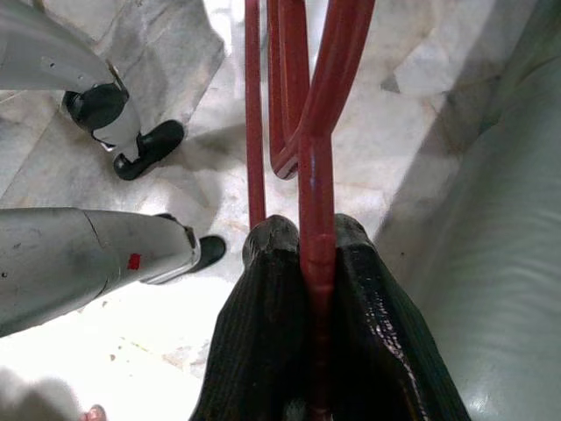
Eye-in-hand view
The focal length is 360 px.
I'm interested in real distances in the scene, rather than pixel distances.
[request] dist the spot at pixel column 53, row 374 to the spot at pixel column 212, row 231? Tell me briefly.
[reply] Roughly 0.470 meters.
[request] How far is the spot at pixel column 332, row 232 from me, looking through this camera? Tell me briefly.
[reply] I'd estimate 0.070 meters.
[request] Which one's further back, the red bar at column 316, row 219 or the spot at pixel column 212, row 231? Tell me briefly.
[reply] Looks like the spot at pixel column 212, row 231.
